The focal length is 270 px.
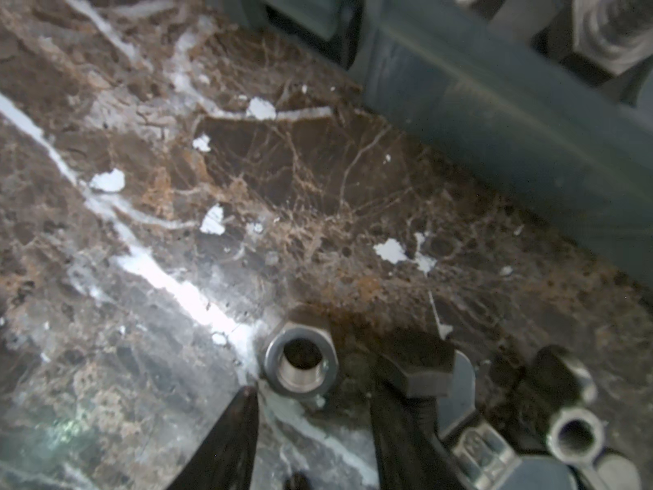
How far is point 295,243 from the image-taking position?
0.097 meters

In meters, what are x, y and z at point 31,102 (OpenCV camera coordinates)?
(-0.102, -0.046, 0.091)

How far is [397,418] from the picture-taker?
0.076 meters

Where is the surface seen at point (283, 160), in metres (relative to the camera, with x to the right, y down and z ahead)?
(-0.015, -0.027, 0.094)

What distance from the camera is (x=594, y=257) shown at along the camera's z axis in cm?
10.0

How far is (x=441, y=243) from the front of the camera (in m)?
0.098

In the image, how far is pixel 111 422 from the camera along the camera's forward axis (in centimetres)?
10.2

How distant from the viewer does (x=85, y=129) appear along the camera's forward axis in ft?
0.302

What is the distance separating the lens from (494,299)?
10.0cm

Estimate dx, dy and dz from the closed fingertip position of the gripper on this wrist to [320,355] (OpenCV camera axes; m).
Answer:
(0.002, -0.012, 0.006)

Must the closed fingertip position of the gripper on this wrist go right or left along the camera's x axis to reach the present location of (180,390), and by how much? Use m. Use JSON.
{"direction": "left", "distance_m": 0.050}

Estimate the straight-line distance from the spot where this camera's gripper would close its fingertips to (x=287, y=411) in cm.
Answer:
1.5

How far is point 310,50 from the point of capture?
8.9 cm

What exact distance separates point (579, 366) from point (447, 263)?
4.4 centimetres

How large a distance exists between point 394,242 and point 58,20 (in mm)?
135

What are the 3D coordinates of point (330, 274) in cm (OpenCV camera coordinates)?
(0.1, 1.0, 9.8)

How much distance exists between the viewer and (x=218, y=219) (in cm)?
9.6

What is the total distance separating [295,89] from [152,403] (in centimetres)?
11.9

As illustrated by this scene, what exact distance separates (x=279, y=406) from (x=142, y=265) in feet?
0.229

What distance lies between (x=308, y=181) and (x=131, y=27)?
0.077m

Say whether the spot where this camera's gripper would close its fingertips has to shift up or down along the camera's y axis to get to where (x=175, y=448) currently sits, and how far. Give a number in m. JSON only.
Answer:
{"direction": "down", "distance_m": 0.023}

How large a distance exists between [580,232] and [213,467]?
0.115m
